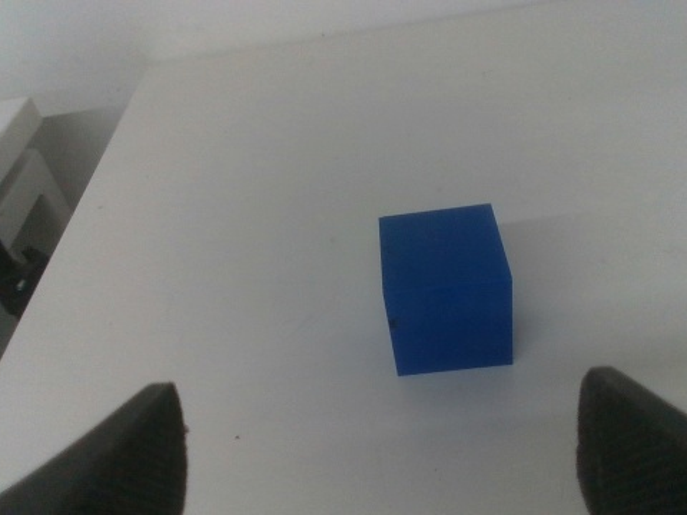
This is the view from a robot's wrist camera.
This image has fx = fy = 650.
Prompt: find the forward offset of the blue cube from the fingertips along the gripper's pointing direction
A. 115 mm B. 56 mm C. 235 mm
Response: A.

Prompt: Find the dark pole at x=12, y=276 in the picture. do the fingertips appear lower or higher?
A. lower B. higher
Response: A.

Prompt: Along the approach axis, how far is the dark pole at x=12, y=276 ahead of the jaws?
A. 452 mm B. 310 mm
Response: B.

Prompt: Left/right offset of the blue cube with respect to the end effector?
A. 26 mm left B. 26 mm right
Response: B.

